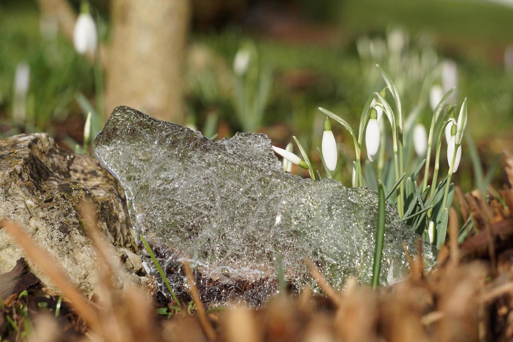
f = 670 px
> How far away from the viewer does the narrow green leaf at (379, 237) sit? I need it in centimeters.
25.0 centimeters.
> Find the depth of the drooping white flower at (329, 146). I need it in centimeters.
28.7 centimeters.
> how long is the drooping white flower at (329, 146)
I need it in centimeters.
2.3 centimeters.
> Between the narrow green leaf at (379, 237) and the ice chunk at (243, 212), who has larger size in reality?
The ice chunk.
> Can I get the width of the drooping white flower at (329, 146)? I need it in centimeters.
0.6 centimeters.
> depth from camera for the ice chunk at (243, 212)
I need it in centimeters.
28.0 centimeters.
